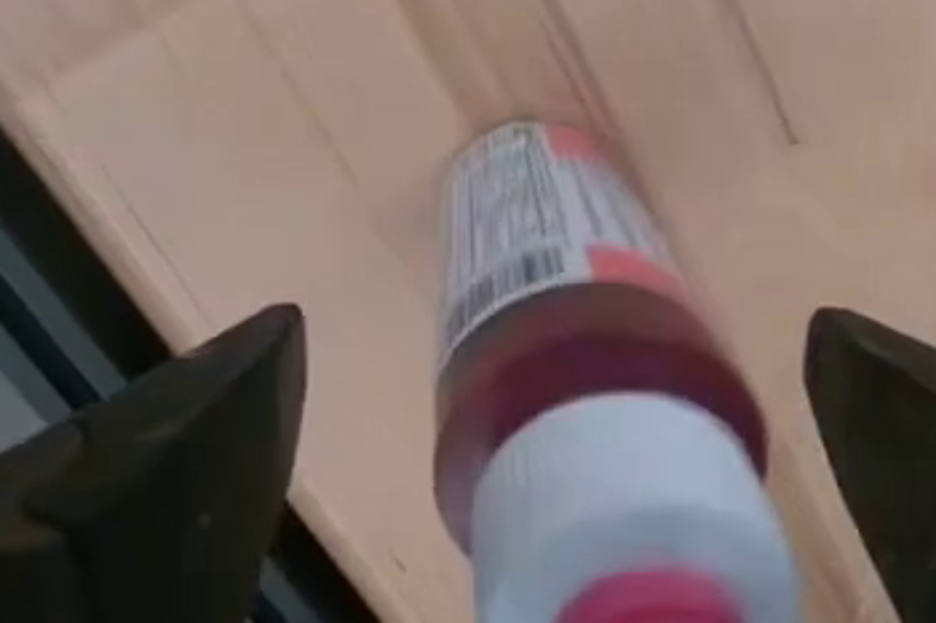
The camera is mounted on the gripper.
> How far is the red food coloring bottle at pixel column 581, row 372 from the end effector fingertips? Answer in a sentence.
The red food coloring bottle at pixel column 581, row 372 lies roughly 0.019 m from the fingertips.
